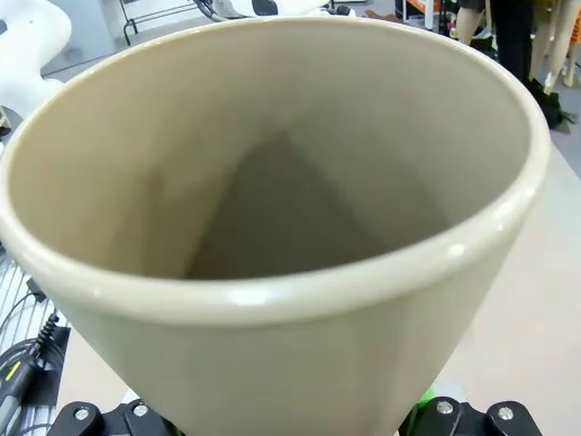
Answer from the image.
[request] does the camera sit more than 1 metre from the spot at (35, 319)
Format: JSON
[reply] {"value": false}
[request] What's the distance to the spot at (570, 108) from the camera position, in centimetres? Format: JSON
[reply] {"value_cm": 202.8}
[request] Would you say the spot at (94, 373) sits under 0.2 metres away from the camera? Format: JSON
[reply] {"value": false}
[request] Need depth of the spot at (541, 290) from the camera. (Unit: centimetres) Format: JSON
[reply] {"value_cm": 37.4}
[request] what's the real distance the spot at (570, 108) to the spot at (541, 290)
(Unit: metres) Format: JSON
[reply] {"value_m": 2.326}
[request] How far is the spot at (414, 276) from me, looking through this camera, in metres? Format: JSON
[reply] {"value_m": 0.044}
